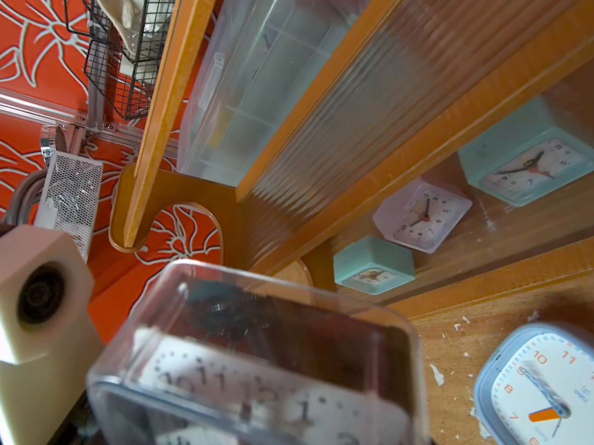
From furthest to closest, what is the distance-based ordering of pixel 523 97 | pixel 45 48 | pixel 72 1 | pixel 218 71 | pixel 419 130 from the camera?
1. pixel 45 48
2. pixel 72 1
3. pixel 218 71
4. pixel 419 130
5. pixel 523 97

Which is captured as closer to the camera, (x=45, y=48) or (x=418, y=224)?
(x=418, y=224)

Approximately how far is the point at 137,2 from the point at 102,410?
1.439 feet

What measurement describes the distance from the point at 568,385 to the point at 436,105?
189 mm

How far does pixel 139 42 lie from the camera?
39.2 cm

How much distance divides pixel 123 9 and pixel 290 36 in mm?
211

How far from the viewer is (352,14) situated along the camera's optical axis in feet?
1.11

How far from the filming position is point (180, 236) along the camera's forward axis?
0.79 m

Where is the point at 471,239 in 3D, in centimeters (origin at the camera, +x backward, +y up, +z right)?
(-33.6, -1.5, 16.3)

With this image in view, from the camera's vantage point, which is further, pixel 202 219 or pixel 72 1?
pixel 202 219

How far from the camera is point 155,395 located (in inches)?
2.11

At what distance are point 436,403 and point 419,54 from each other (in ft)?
0.96

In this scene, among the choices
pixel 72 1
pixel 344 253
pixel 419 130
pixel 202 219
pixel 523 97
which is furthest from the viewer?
pixel 202 219

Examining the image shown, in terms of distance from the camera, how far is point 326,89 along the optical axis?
30.4 cm

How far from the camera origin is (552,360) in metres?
0.24

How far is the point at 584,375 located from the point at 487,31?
0.672ft

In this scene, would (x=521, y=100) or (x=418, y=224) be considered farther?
(x=418, y=224)

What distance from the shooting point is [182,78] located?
175 millimetres

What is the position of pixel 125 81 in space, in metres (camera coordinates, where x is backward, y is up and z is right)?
(-0.651, 0.275, -0.362)

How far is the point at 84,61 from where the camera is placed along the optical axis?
0.60 m

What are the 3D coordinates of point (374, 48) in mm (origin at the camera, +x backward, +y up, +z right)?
(-258, 123, 57)

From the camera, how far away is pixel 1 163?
62.4 cm

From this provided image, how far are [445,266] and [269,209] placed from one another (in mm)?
188
